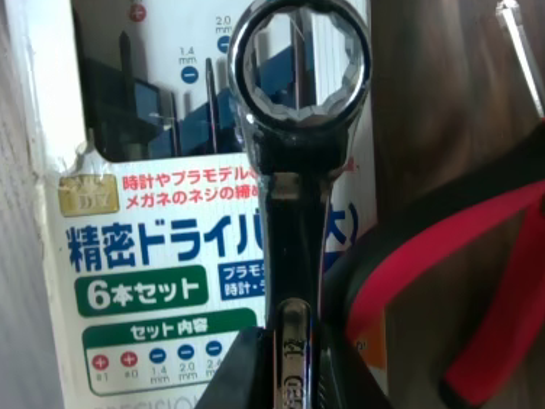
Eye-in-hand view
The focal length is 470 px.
[request] The surface at [406, 370] and the surface at [106, 137]: which is further from the camera?
[reply] the surface at [406, 370]
[request] Distance, the surface at [7, 124] to the surface at [106, 137]?
[reply] 54 mm
[request] Is the surface at [480, 261] less than 70 mm away from where the picture was taken? True or false?
[reply] false
